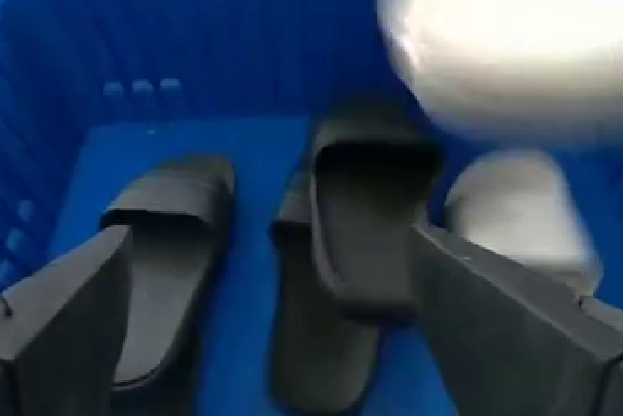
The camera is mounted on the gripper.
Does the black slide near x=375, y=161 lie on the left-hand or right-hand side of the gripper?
right

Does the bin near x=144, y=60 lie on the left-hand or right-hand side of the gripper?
left

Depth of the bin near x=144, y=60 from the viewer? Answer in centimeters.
48.8 centimetres

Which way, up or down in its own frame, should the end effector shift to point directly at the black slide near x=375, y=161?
down

